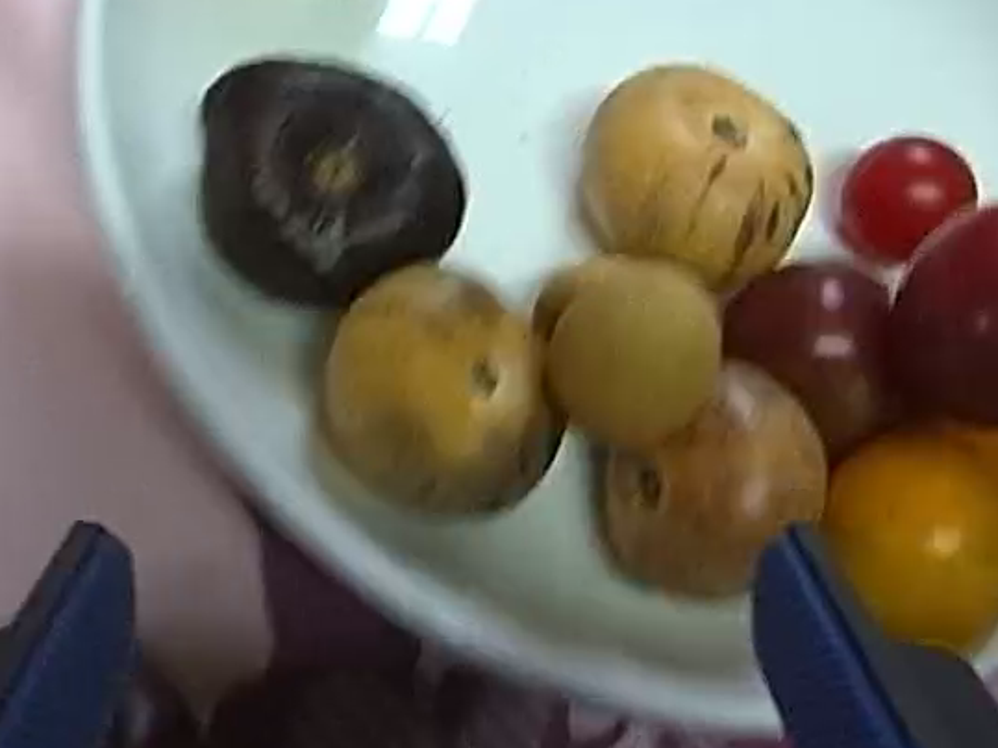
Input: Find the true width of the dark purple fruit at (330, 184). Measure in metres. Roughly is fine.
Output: About 0.05 metres across.
